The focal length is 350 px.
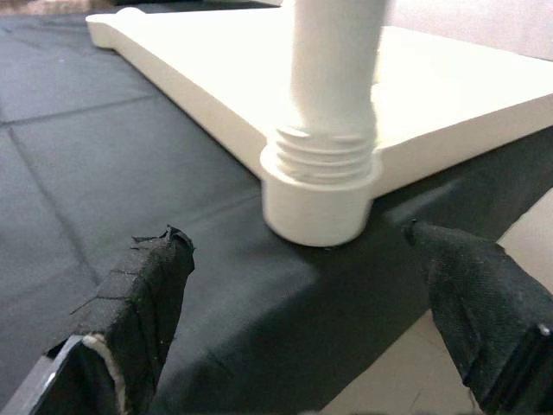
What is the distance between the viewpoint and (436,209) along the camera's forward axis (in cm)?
19.4

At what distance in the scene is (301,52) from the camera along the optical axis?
0.419 feet

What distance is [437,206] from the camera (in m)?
0.20

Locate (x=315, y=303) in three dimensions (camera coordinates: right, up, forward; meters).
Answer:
(0.017, -0.043, 0.155)

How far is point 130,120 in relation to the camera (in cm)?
29.4

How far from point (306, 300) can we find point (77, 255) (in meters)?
0.11

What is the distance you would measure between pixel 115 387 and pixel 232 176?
172 mm

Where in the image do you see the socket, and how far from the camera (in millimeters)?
(324, 164), 143 millimeters

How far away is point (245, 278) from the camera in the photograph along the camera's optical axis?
0.16m

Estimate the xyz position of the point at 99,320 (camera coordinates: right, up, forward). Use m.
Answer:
(-0.032, -0.020, 0.062)

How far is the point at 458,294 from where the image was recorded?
0.08 metres

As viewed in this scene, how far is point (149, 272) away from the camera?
2.97 inches

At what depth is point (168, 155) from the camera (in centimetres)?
24.8

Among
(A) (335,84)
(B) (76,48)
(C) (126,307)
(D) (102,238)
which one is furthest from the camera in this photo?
(B) (76,48)

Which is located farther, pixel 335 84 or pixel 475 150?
pixel 475 150

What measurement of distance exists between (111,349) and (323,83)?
10.9 centimetres

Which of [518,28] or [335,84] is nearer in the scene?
[335,84]

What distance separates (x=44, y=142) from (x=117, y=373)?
26.3 cm
